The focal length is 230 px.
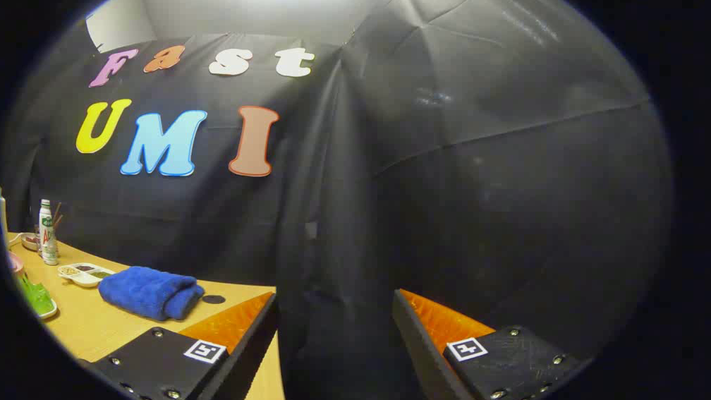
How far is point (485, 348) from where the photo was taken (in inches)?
2.41

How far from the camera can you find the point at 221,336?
0.074 m

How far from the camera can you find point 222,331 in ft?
0.255

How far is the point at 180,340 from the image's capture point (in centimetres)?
5.6

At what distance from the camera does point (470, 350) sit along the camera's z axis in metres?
0.062

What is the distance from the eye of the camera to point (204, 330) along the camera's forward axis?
0.242ft

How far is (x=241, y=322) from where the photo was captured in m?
0.090

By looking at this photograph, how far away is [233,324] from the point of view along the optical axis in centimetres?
8.6

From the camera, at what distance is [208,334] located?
7.2 centimetres
